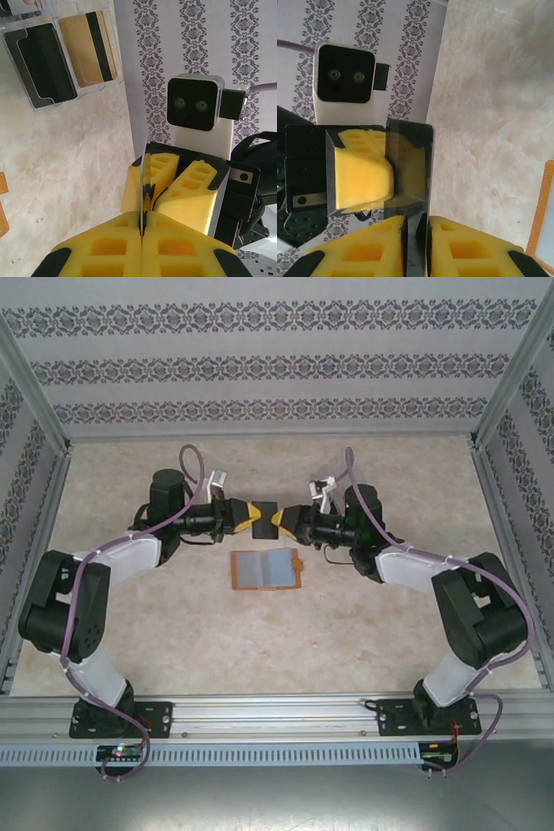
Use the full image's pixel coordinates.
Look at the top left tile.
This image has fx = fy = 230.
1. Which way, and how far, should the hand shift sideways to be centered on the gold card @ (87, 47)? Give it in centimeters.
Approximately 7.3cm to the left.
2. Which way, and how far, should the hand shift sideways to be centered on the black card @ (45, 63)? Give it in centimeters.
Approximately 11.6cm to the left.
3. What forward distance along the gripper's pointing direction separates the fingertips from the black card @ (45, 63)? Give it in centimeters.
The black card @ (45, 63) is 21.4cm ahead.
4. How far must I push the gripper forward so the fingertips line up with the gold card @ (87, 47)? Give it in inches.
About 9.9in, forward only.
